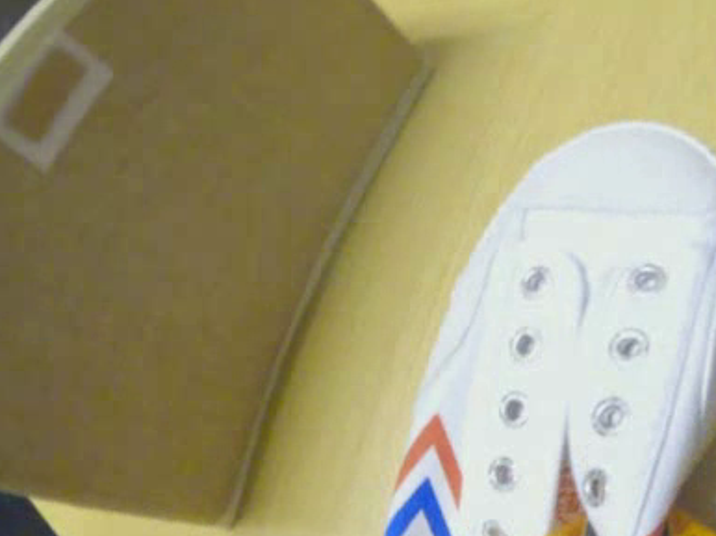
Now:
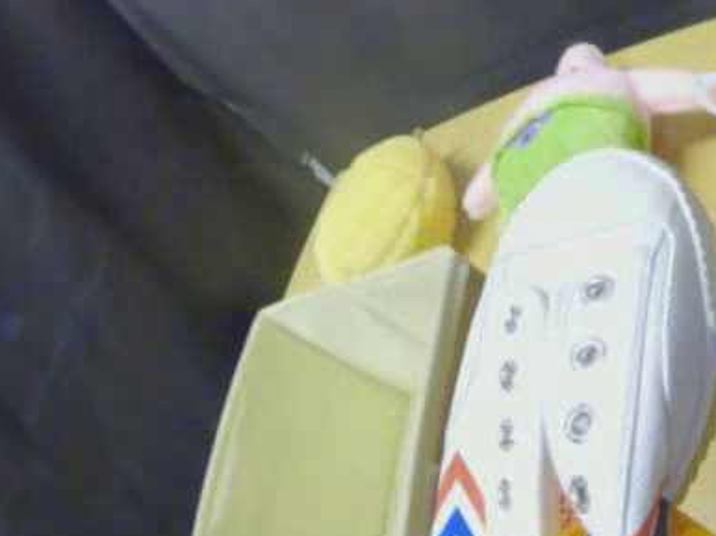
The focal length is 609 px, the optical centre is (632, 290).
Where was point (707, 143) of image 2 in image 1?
out of view
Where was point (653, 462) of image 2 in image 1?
moved
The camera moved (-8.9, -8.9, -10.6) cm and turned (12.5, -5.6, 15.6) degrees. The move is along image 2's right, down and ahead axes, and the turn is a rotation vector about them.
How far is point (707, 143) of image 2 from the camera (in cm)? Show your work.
Match in image 1: out of view, so can't triangulate
Depth ≈ 49.8 cm
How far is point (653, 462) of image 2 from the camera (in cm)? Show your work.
Match in image 1: it moved, so can't triangulate
Depth ≈ 12.5 cm
